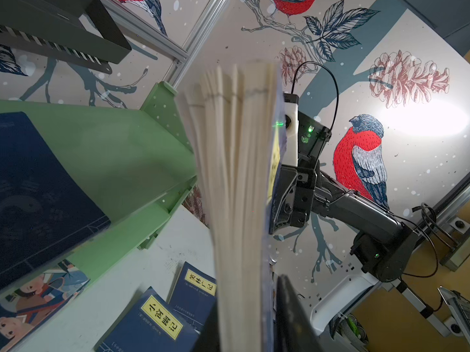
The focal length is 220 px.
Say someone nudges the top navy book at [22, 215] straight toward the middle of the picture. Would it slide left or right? right
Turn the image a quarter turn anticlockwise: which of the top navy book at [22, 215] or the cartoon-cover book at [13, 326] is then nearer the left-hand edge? the top navy book
